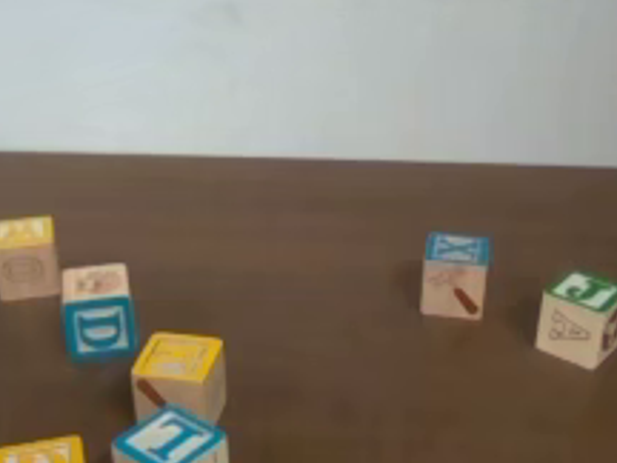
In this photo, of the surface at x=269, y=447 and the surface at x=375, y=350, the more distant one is the surface at x=375, y=350.
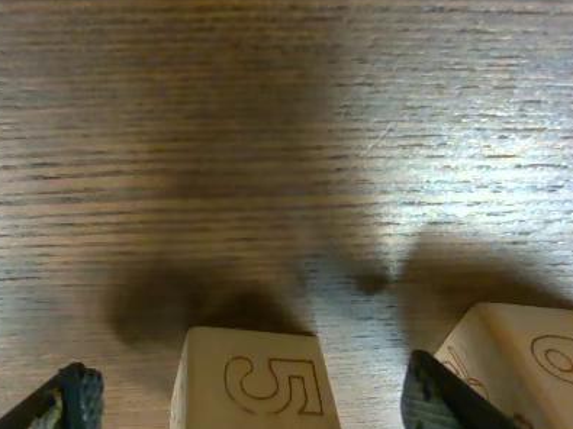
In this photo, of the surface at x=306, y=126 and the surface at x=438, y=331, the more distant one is the surface at x=438, y=331.
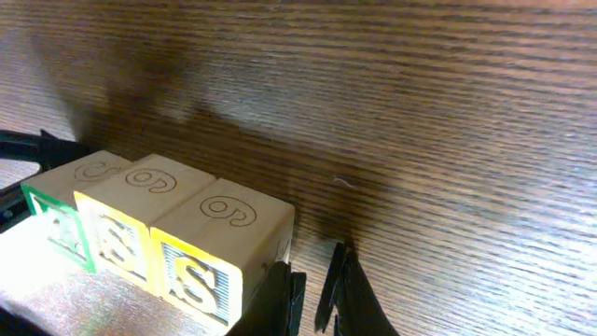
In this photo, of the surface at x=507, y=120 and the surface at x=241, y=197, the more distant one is the surface at x=241, y=197.
